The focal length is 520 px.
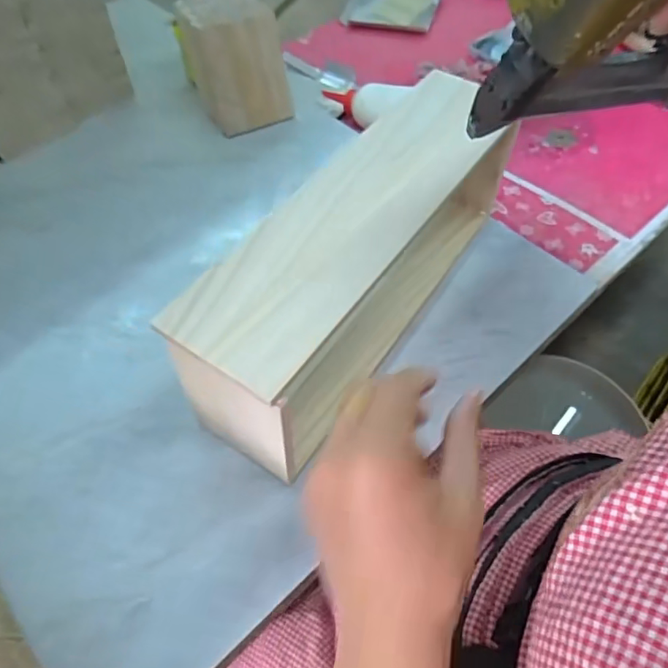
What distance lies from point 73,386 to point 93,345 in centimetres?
4.2

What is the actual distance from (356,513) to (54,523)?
241mm

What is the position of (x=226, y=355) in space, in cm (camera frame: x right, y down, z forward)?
(-5.9, 1.2, 28.7)

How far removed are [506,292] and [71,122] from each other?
50.6 cm

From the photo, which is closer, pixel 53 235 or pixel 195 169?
pixel 53 235

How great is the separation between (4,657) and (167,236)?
1.181 feet

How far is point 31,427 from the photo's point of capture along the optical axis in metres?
0.390

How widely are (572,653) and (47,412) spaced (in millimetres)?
374

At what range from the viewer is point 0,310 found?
453 mm

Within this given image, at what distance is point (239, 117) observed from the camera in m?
0.594

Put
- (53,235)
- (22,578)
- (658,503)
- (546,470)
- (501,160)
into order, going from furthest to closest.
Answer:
1. (53,235)
2. (501,160)
3. (546,470)
4. (22,578)
5. (658,503)

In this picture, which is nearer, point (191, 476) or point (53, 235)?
point (191, 476)

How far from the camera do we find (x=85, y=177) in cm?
55.7

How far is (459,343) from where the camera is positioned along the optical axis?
443 mm

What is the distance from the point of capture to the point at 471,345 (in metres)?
0.443

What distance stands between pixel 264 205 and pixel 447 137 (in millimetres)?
213

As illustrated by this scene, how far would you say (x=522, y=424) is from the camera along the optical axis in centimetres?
79.3

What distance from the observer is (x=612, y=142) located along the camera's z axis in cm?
61.3

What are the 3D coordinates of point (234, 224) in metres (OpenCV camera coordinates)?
(-0.100, -0.110, 0.526)

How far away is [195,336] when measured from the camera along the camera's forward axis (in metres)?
0.293

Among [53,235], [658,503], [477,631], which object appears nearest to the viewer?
[658,503]

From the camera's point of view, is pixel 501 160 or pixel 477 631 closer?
pixel 477 631

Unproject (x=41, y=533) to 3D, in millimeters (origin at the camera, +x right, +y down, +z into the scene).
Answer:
(-193, 132, 347)
